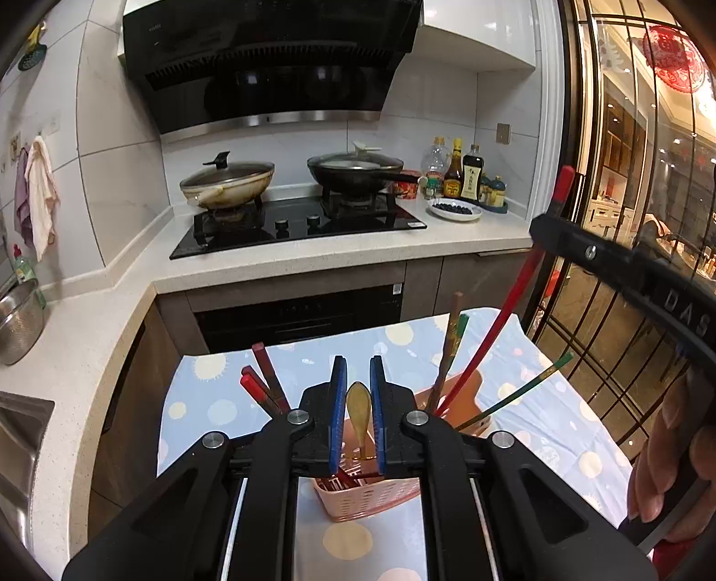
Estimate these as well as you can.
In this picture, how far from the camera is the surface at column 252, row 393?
16.3 cm.
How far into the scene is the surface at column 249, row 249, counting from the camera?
68.7 cm.
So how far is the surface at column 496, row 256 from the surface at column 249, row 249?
76.2 cm.
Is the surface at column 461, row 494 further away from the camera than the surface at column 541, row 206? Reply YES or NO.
NO.
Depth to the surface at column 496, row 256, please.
84.2 cm.
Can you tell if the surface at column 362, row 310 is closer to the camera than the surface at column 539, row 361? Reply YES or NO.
NO.
